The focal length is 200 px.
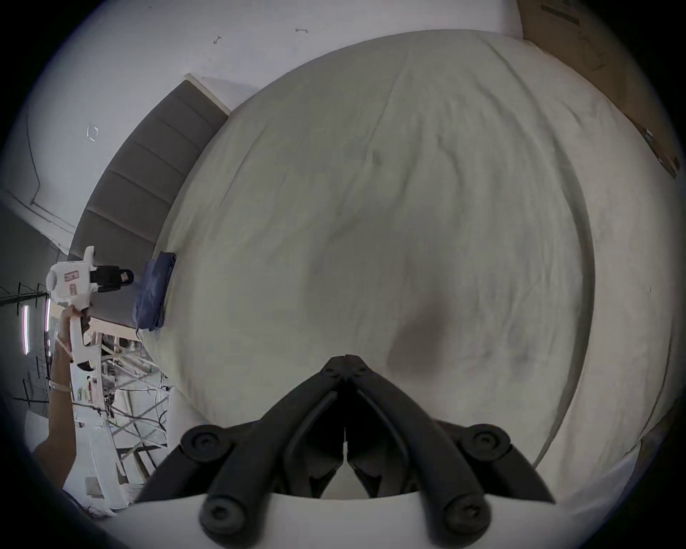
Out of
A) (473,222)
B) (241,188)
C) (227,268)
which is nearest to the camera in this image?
(473,222)

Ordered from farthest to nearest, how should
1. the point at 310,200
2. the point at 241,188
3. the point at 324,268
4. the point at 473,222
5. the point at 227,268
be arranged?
the point at 241,188, the point at 227,268, the point at 310,200, the point at 324,268, the point at 473,222

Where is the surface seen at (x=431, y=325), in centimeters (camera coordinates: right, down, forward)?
(6.1, 3.5, 12.8)

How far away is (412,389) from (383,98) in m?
0.358

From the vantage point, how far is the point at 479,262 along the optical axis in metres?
0.124

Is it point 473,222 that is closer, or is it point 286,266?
point 473,222

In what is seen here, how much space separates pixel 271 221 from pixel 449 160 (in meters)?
0.206

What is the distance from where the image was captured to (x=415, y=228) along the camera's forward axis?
15.2 centimetres

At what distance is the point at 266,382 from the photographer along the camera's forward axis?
0.168 meters

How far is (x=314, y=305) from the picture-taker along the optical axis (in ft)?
0.560

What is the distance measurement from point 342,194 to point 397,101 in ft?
0.586

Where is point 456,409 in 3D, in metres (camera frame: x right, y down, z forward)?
(0.077, 0.091, 0.104)

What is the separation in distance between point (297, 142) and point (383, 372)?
0.324 metres

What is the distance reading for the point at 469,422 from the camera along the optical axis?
3.80 inches

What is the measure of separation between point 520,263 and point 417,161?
5.14 inches

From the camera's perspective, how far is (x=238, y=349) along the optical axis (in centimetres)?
19.5

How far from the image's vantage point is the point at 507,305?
0.354 ft

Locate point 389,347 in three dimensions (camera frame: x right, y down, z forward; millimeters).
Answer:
(33, 51, 136)

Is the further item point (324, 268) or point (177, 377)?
point (177, 377)

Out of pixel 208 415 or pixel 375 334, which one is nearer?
pixel 375 334

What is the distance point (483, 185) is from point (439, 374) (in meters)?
0.154

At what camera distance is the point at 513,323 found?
10.3 cm

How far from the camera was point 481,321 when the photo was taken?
114mm
